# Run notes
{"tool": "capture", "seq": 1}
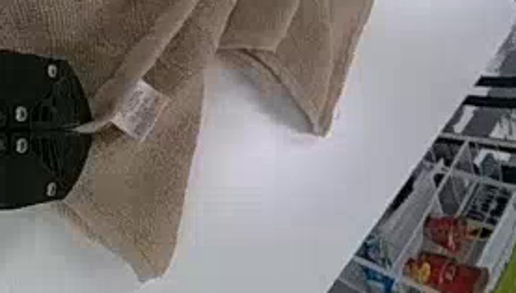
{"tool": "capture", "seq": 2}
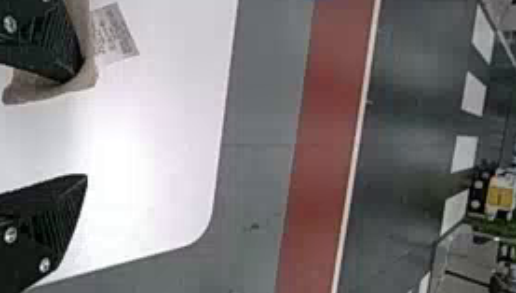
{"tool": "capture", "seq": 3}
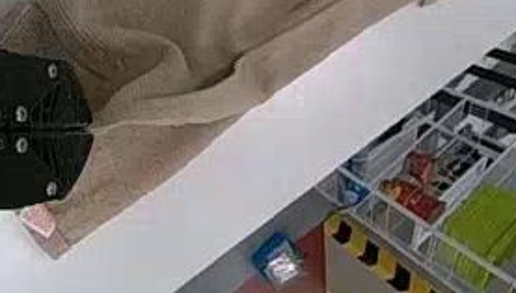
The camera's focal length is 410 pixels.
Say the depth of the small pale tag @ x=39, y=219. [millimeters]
253 mm
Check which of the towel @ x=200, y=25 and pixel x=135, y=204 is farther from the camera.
Pixel x=135, y=204
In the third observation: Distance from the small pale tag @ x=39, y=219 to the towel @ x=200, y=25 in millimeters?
168 mm
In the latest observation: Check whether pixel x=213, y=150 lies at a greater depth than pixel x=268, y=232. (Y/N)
N
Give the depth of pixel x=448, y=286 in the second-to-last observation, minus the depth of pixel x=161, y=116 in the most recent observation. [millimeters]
6326 mm
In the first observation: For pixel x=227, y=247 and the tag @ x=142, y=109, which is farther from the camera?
Pixel x=227, y=247
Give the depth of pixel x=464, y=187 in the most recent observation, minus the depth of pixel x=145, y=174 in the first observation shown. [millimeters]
1870 mm
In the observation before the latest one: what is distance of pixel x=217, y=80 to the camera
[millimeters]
462 mm
